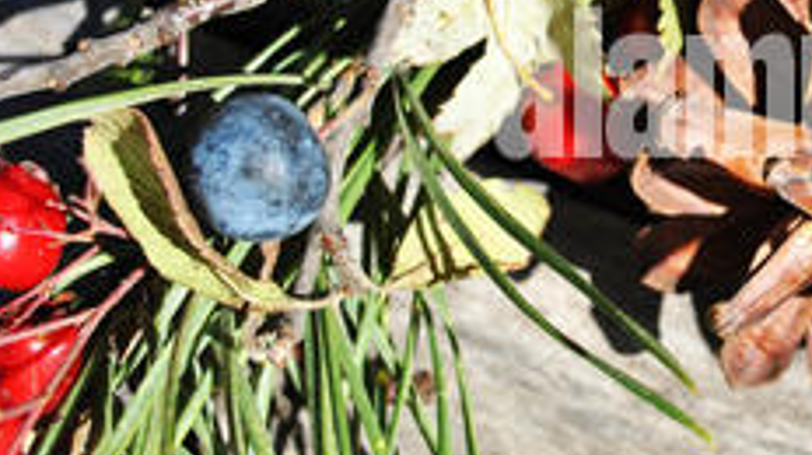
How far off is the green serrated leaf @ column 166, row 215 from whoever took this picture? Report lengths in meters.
0.155
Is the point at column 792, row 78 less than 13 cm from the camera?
no
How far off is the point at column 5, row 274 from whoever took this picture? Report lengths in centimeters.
16.3
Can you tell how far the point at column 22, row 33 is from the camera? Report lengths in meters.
0.198
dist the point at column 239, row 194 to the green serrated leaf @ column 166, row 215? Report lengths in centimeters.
0.6
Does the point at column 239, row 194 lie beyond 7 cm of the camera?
yes
